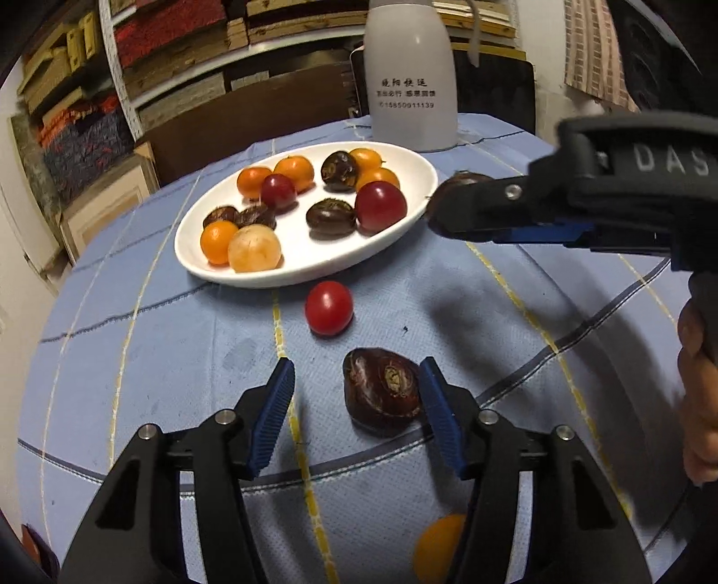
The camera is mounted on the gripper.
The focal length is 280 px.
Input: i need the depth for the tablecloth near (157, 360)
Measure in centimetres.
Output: 17 cm
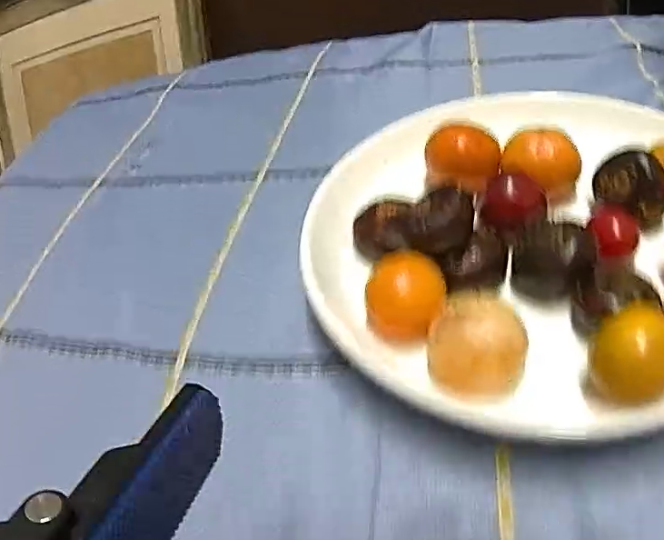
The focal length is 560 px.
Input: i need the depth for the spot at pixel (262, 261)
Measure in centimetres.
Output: 33 cm
